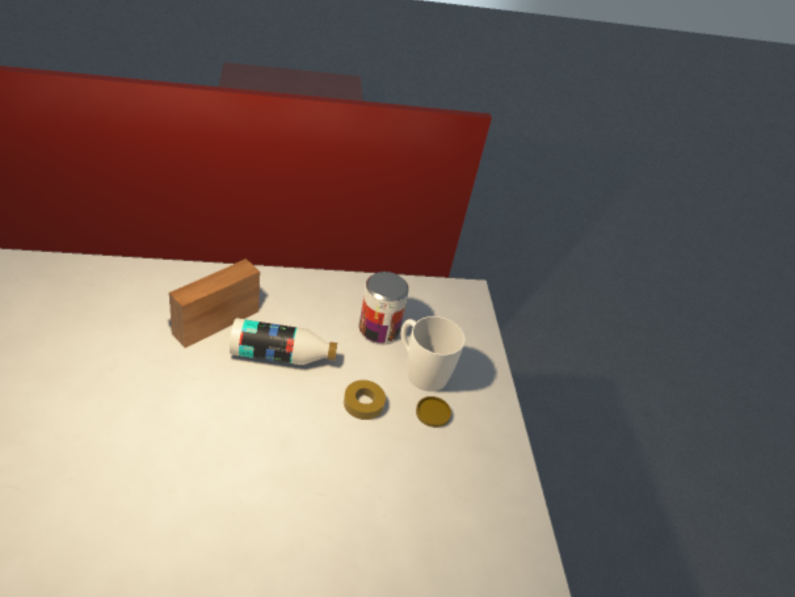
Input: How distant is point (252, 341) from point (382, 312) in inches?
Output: About 8.7 in
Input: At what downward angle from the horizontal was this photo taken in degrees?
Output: About 42°
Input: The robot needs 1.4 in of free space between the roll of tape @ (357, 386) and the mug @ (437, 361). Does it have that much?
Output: Yes
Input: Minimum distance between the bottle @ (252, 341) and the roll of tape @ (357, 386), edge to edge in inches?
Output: About 2.0 in
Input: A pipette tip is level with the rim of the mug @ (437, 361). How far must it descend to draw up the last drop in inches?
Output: About 3.6 in
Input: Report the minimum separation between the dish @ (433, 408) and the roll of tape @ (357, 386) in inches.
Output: About 2.0 in
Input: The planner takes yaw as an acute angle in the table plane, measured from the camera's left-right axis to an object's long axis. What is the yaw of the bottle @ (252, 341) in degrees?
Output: About 3°
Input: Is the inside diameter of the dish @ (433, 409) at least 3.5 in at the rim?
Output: No
